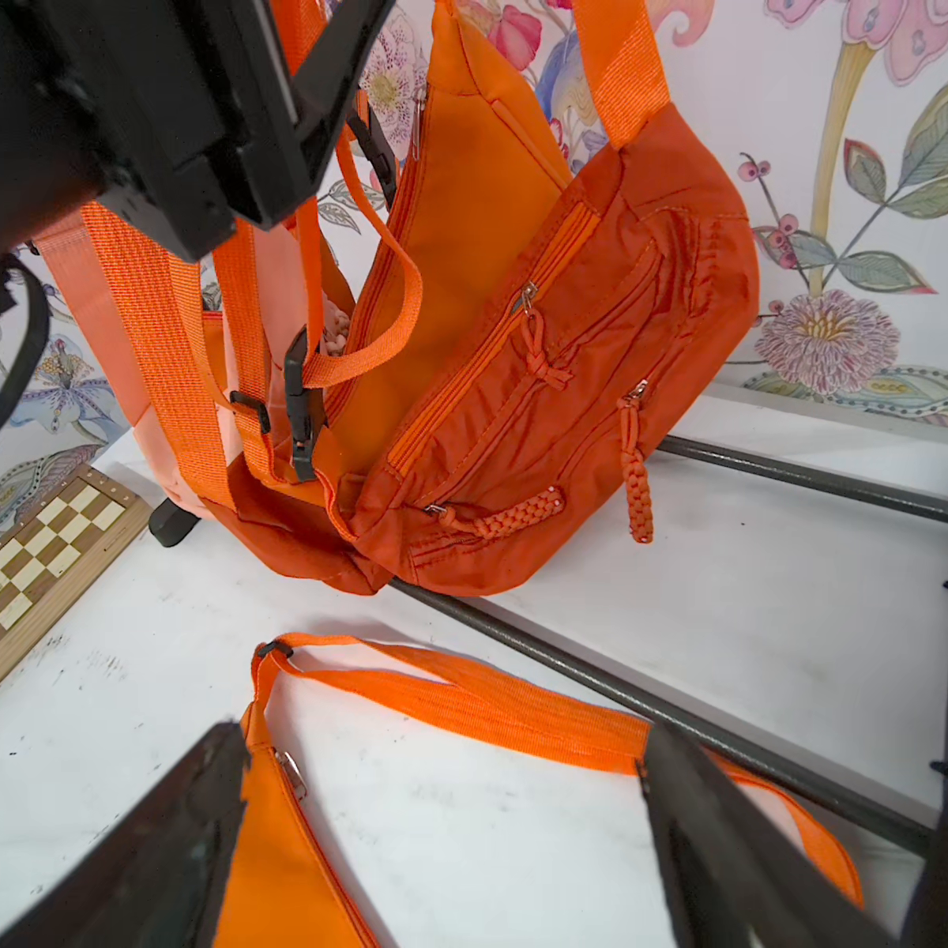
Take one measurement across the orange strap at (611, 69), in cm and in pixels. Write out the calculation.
True size ≈ 3.0 cm
Edges: (586, 77), (659, 57)
Size in the image = √((659 - 586)² + (77 - 57)²) = 76 px
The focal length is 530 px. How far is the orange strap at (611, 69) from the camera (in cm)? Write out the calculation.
Depth = focal length × true size / size in the image = 530 × 3.0 / 76 = 20.9 cm
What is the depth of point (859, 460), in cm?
38.1
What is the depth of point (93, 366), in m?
0.680
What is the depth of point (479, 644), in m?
0.367
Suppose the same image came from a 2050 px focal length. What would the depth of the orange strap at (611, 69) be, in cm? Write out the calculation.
Depth = focal length × true size / size in the image = 2050 × 3.0 / 76 = 80.9 cm
